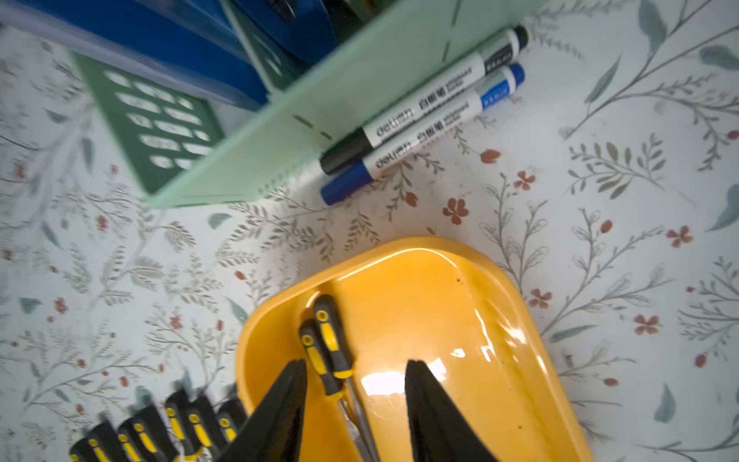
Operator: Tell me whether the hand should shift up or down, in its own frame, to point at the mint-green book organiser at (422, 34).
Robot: Up.
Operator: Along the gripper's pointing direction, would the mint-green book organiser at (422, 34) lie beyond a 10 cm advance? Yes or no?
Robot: No.
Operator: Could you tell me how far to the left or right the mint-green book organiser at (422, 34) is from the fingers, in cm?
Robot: Right by 2.7 cm.
